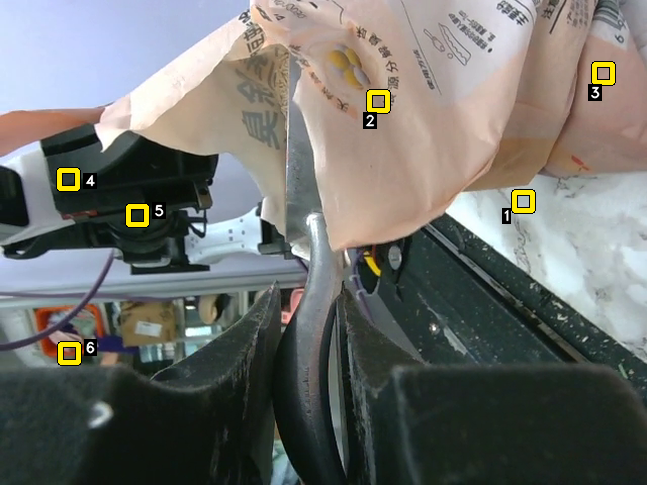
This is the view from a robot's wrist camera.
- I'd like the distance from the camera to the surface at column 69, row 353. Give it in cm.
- about 217.6 centimeters
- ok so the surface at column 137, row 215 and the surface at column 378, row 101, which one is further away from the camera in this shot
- the surface at column 137, row 215
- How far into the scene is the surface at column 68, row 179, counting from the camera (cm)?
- about 23.6 centimeters
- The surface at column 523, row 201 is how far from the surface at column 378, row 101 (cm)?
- about 19.4 centimeters
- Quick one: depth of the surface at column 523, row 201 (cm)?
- about 28.6 centimeters
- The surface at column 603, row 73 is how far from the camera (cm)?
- about 18.6 centimeters
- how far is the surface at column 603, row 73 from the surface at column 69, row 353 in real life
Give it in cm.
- about 261.7 centimeters
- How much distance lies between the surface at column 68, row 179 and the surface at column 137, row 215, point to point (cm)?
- about 5.1 centimeters
